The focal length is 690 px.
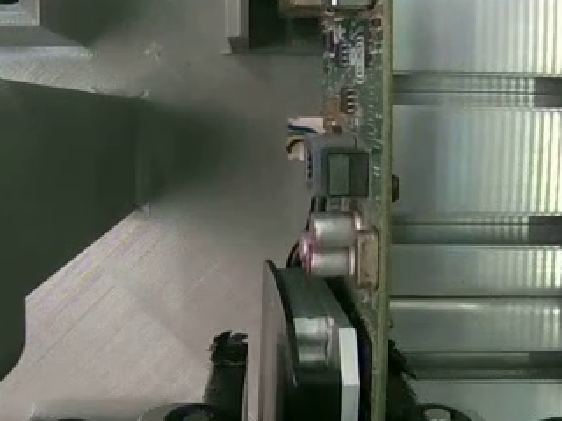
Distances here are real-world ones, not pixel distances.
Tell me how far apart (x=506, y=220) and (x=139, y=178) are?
104mm

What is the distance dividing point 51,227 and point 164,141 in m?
0.108

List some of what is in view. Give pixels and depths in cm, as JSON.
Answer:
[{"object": "gpu", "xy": [350, 127], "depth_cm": 12.8}, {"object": "tray", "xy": [153, 286], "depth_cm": 19.3}]

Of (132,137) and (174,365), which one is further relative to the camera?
(174,365)

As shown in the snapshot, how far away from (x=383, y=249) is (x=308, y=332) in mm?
22

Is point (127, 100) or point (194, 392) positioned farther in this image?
point (194, 392)

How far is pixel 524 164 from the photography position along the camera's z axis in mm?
196

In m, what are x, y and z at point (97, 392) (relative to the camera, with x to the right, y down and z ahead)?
(-0.051, 0.050, 0.196)

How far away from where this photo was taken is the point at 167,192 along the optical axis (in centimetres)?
18.9

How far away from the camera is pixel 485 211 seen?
7.77 inches

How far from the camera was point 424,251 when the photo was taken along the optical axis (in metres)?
0.199

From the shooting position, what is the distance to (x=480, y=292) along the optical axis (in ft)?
0.659

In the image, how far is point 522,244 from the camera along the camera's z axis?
0.653 feet

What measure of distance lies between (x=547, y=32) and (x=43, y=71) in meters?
0.139

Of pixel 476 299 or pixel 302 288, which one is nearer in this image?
pixel 302 288

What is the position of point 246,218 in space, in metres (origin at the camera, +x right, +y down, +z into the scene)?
(-0.009, 0.002, 0.191)

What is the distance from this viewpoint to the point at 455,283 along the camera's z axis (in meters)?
0.200

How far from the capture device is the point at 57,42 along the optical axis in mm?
173
